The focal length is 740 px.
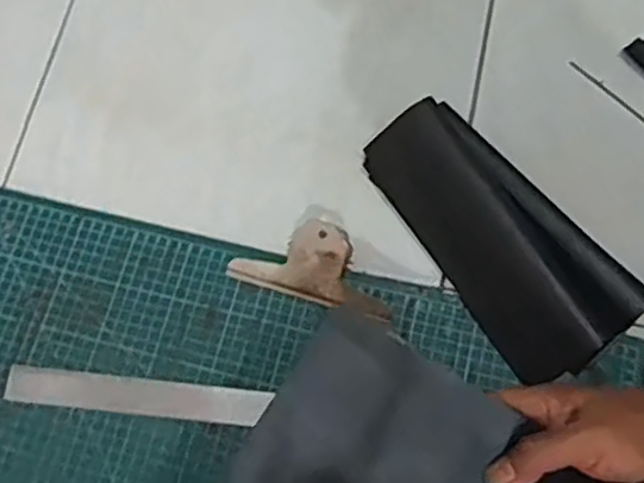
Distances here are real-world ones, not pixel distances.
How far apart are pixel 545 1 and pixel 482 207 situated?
9.23 inches

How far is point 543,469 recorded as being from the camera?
16.35 inches

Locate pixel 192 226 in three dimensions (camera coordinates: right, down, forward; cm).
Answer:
(-11.3, -1.3, 64.4)

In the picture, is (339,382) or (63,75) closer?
(339,382)

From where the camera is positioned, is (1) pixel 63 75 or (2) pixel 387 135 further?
(1) pixel 63 75

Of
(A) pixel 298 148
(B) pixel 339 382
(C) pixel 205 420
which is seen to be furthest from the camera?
(A) pixel 298 148

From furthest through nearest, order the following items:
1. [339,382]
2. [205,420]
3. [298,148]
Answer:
[298,148] > [205,420] > [339,382]

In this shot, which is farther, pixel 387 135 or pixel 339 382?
pixel 387 135

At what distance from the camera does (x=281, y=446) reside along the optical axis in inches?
17.25

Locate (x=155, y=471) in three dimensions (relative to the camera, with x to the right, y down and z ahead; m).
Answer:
(-0.132, 0.182, 0.587)

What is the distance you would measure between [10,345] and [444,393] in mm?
383

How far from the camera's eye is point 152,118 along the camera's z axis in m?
0.682

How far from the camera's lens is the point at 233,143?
666 mm

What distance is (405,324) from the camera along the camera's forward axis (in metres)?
0.605

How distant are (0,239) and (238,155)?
22.1cm

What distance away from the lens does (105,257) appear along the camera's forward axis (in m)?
0.642

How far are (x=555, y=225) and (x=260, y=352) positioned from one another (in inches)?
10.34

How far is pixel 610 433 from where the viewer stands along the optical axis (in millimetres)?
407

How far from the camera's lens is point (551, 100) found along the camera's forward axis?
662 millimetres

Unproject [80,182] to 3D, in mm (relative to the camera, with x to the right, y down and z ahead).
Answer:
(-217, -53, 668)

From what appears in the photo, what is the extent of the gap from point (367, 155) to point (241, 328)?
185 millimetres

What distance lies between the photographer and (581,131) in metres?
0.650

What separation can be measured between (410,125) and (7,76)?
382mm
